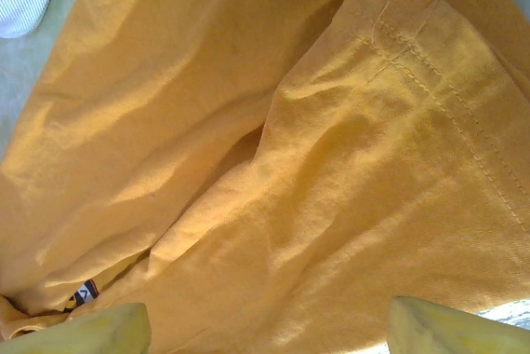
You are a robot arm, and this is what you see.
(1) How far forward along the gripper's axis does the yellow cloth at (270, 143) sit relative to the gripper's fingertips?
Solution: 7.4 cm
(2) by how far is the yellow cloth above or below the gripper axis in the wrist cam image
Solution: 2.0 cm up
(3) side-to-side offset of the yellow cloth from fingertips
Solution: 0.2 cm right
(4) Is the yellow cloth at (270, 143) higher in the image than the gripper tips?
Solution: yes
